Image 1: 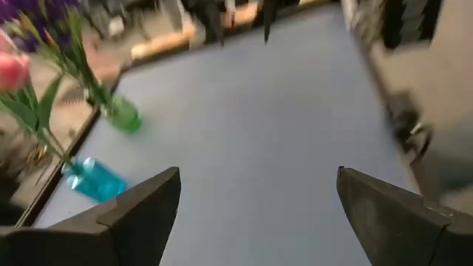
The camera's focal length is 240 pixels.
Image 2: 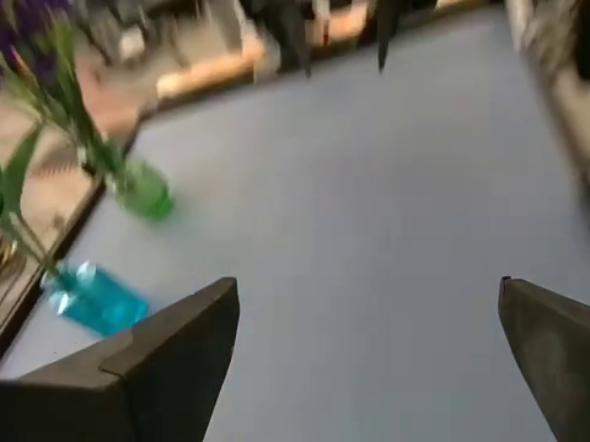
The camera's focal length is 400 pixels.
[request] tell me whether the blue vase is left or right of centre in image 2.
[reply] Left.
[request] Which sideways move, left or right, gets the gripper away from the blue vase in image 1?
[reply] Right.
